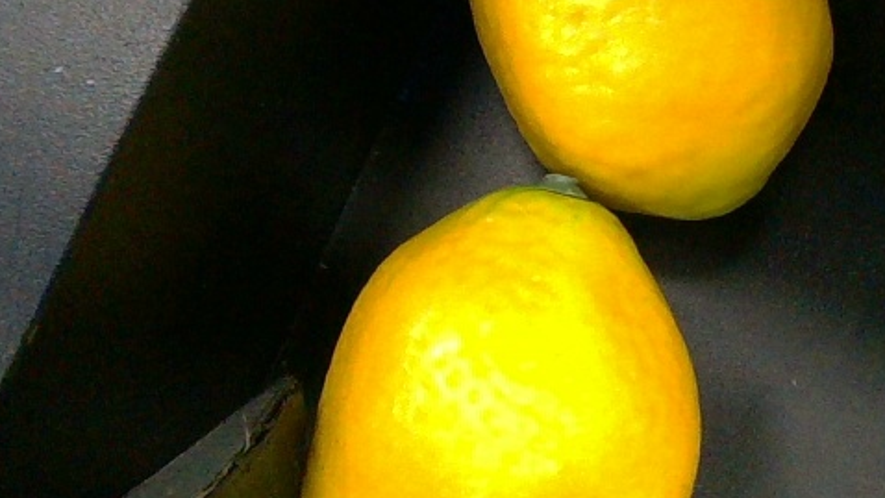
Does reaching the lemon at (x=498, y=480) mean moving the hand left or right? left
